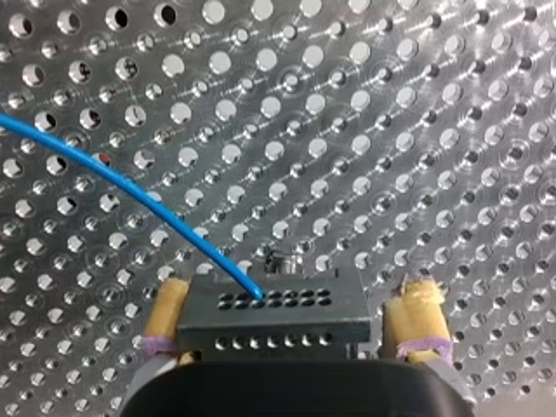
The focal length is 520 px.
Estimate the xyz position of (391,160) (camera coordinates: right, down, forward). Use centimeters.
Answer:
(5.3, -2.2, 24.1)

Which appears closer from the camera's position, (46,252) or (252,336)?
(252,336)

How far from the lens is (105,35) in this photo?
0.222 metres

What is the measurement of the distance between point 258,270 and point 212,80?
0.310 ft

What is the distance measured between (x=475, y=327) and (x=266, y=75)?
0.170 metres

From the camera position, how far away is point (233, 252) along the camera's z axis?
10.19 inches

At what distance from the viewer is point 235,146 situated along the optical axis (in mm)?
239

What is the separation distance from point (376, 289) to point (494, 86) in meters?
0.111

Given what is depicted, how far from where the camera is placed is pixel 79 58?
226 mm

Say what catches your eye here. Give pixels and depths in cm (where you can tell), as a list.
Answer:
- blue cable [96,169]
- perforated table [461,131]: 23.6 cm
- dark connector block [273,317]

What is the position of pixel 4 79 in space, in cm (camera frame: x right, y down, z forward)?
(-11.7, -5.5, 22.9)

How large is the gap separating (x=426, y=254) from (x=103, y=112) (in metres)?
0.166

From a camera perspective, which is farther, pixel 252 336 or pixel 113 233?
pixel 113 233

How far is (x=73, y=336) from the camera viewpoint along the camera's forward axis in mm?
278

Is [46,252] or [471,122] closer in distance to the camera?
[471,122]

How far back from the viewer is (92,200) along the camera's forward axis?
0.818 feet

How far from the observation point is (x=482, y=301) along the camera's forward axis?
0.882 ft

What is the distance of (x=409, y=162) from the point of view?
0.241 metres
